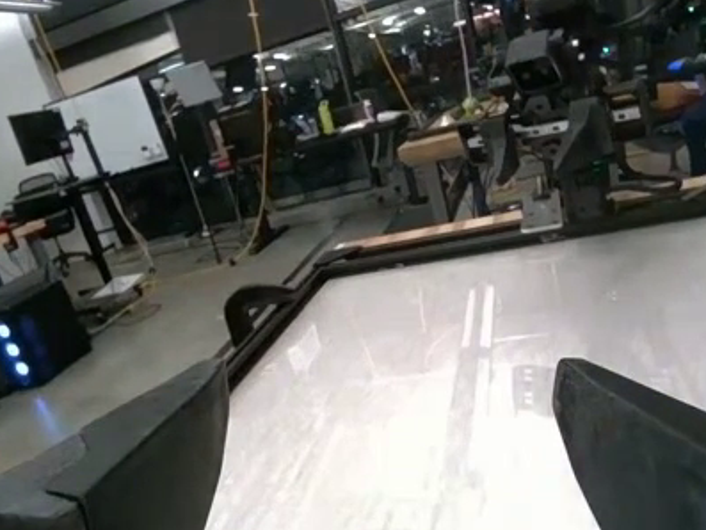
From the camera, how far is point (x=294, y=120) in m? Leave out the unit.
4.83
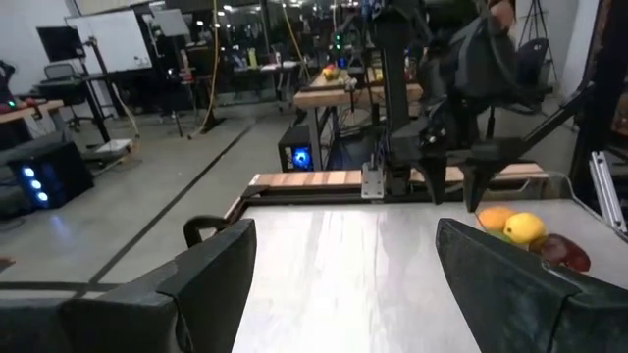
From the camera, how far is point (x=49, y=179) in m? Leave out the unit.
2.86
